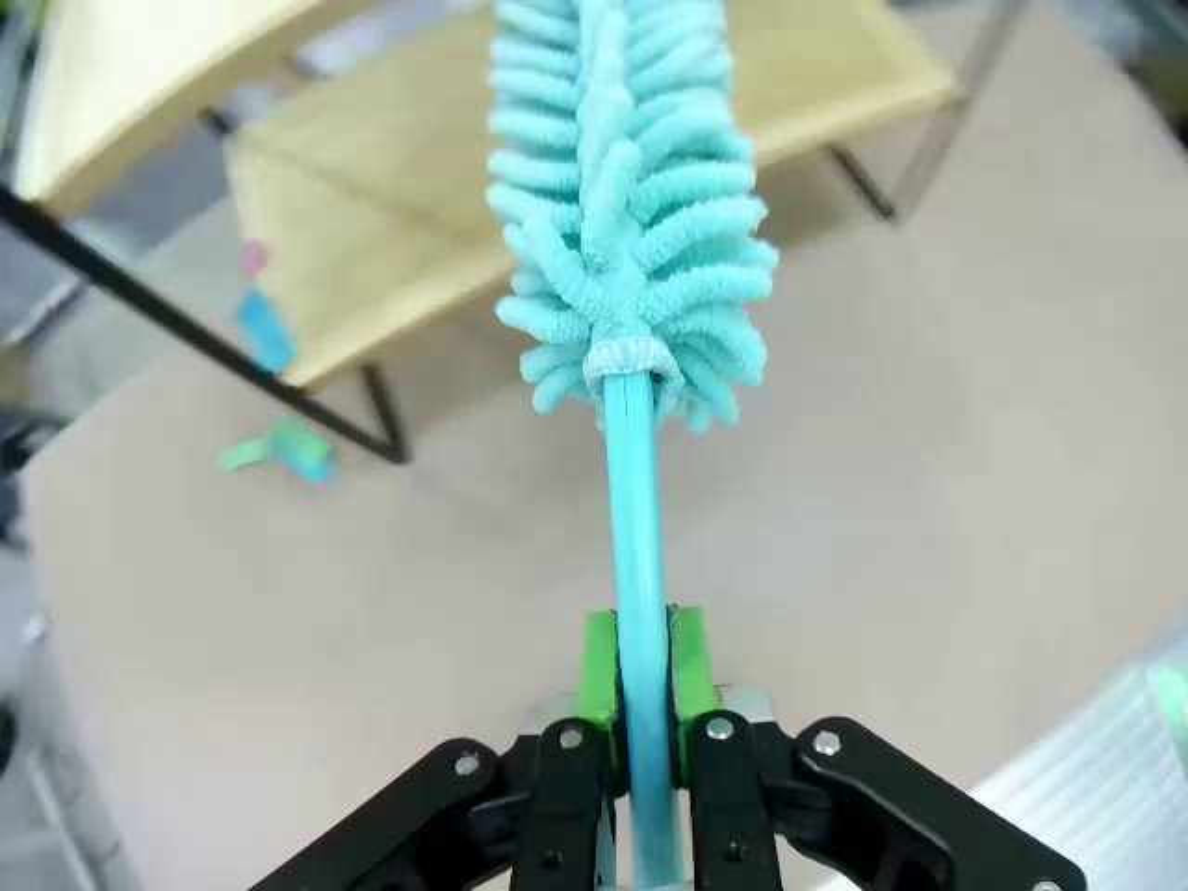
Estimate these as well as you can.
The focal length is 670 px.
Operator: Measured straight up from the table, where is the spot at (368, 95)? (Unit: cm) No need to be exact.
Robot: 16
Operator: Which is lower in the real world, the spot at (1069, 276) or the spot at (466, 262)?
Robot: spot at (1069, 276)
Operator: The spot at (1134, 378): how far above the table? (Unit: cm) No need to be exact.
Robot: 0
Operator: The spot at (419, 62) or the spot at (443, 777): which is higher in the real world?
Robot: spot at (443, 777)
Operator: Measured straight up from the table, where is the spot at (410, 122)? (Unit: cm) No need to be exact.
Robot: 16
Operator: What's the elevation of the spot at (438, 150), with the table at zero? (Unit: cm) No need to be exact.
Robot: 16
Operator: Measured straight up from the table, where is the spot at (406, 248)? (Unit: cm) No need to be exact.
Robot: 16
